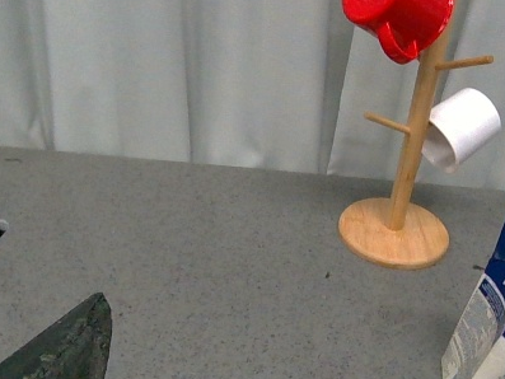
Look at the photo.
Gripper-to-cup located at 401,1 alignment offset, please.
right by 3.7 inches; up by 0.6 inches
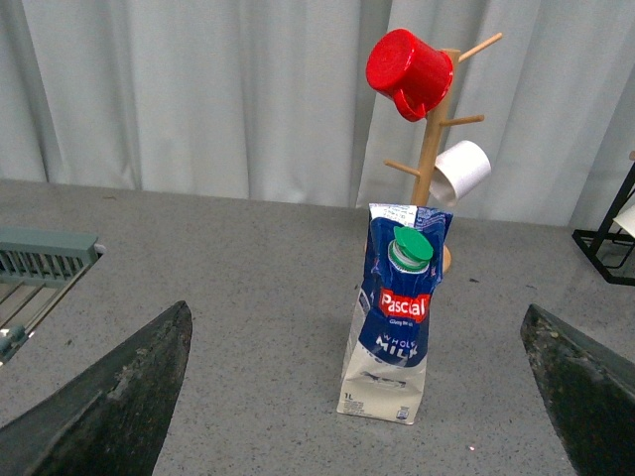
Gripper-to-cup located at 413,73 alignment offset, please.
right by 3.5 inches; up by 0.7 inches
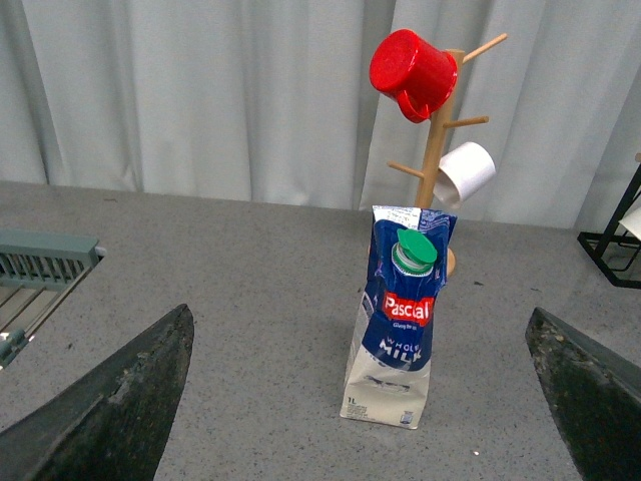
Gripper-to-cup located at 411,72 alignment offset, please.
right by 3.2 inches; up by 0.7 inches
